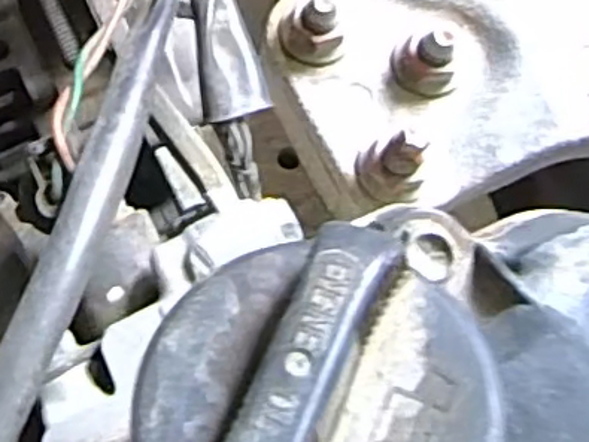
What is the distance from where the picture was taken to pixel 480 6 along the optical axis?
23.3 cm

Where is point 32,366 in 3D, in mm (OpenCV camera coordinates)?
(-42, 23, 137)

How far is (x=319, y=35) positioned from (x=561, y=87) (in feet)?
0.20

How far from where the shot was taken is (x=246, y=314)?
0.12 meters

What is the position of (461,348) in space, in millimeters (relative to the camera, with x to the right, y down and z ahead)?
(21, 16, 118)

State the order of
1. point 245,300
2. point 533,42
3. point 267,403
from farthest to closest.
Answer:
point 533,42, point 245,300, point 267,403

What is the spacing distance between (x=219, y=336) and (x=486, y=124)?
12.8 centimetres

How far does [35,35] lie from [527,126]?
0.14m

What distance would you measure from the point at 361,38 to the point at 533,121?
48 millimetres

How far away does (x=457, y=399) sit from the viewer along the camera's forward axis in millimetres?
115

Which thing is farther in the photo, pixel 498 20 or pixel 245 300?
pixel 498 20

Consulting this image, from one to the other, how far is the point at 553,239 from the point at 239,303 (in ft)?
0.23

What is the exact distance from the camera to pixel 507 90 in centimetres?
22.8

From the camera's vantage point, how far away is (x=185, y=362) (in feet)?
0.39

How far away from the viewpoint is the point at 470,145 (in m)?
0.23

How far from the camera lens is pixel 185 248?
176mm

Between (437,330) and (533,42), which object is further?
(533,42)

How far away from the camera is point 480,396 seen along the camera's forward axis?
0.377 ft

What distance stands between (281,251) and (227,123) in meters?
0.07

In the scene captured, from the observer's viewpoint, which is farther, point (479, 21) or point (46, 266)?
point (479, 21)

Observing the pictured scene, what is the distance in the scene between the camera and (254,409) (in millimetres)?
101

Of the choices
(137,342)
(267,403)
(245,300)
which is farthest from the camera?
(137,342)

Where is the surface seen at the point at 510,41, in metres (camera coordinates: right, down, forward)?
(0.055, -0.047, 0.231)
